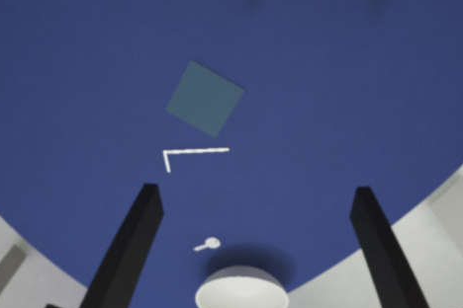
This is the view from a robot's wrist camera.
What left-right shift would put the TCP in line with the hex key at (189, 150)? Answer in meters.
left: 0.083 m
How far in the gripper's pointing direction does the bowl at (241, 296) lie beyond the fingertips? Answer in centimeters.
about 16.0 cm
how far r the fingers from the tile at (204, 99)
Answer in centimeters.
about 18.8 cm
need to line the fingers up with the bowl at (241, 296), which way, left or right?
left
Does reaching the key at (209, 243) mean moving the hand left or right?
left
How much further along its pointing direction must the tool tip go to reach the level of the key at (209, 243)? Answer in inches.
about 6.7 in
